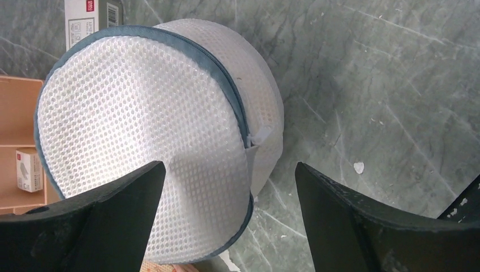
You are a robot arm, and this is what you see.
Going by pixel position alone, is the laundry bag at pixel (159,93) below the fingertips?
No.
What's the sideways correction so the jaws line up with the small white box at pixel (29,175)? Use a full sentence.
Measured sideways from the fingers, the position of the small white box at pixel (29,175) is 27.7 cm left.
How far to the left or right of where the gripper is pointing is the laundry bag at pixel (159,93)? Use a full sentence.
The lateral move that lines the hand up with the laundry bag is 3.9 cm left.
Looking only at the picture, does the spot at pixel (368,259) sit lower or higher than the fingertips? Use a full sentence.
In the picture, the spot at pixel (368,259) appears lower than the fingertips.
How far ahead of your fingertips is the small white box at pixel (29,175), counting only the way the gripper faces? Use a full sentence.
The approach-axis offset between the TCP and the small white box at pixel (29,175) is 8.2 cm.
